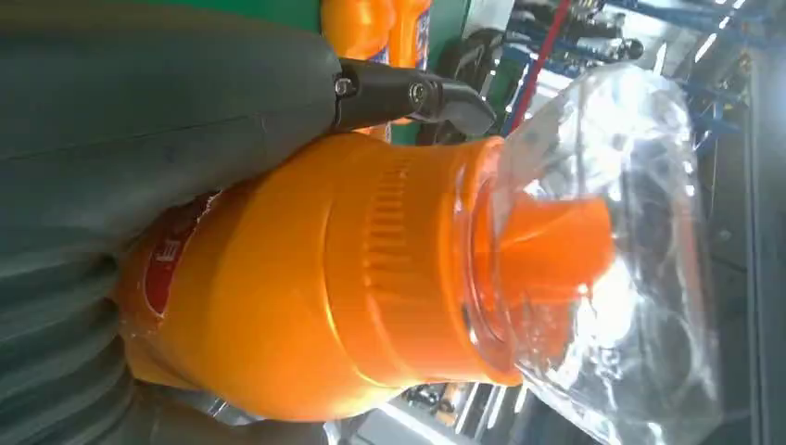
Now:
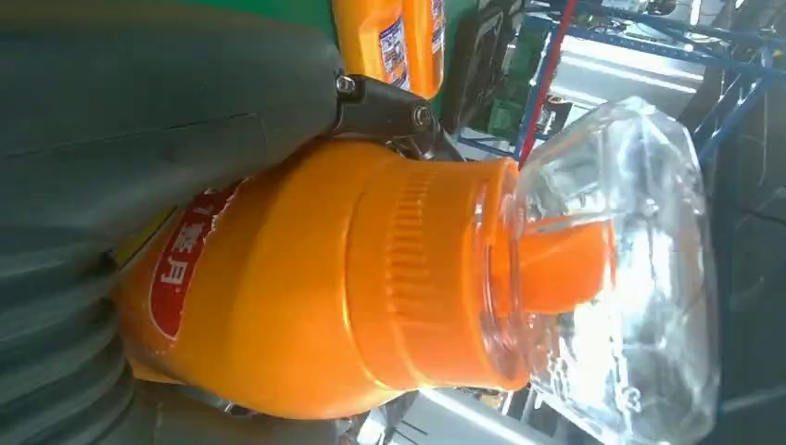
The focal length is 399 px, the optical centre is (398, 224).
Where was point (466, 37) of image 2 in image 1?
[447, 67]
